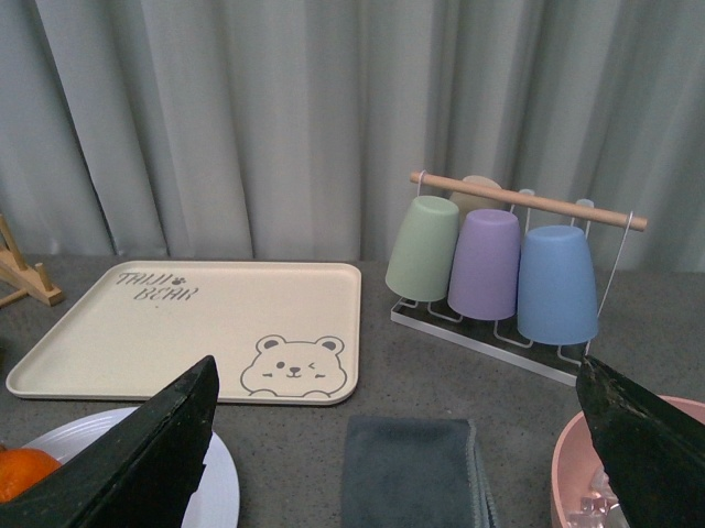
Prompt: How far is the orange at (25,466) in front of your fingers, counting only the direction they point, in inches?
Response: 5.3 inches

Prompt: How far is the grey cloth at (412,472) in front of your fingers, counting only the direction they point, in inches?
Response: 6.4 inches

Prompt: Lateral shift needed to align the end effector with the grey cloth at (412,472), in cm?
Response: 4.3 centimeters right

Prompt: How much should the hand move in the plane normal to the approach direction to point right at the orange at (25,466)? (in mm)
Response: 257 millimeters left, 225 millimeters down

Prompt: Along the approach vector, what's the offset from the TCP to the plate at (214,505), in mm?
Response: 126 millimeters

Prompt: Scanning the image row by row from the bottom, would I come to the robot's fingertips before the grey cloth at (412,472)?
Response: no

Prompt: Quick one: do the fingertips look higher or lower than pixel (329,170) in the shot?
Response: lower

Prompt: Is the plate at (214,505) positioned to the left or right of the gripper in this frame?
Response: left

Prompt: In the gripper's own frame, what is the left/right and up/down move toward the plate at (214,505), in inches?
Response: 4.6 inches left, 10.3 inches down

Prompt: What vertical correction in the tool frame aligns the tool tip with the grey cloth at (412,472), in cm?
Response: 27.2 centimeters down

